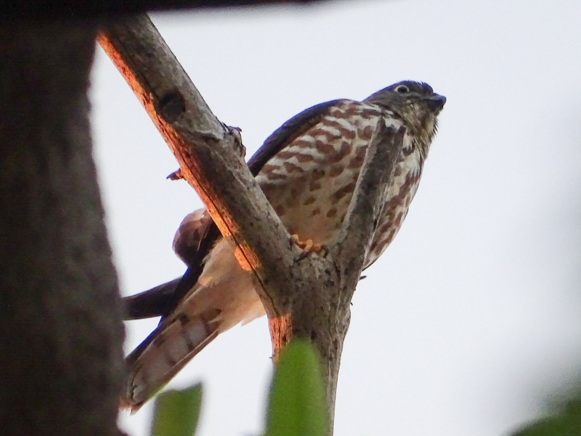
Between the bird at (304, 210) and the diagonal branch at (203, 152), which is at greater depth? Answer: bird
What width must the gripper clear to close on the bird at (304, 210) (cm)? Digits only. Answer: 12.0
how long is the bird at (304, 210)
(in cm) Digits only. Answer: 33.8
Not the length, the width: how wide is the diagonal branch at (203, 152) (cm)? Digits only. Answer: 4.0
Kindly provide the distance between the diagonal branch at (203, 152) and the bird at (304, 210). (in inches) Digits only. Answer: 7.0
